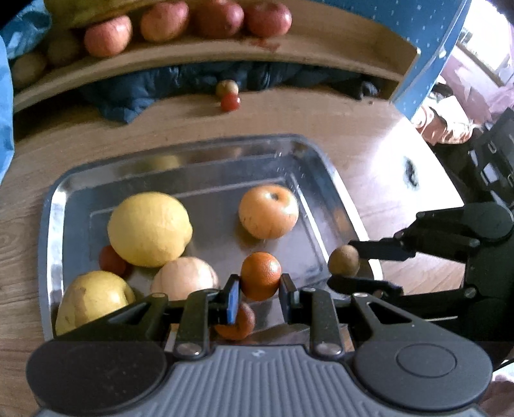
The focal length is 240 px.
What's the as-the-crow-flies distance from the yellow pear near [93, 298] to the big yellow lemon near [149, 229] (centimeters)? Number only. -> 5.9
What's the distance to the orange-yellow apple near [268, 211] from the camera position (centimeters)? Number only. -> 17.9
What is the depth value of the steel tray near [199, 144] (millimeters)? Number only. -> 226
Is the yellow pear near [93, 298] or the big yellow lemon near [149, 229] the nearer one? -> yellow pear
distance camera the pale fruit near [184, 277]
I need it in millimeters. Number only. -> 139
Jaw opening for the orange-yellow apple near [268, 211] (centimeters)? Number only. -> 5.0
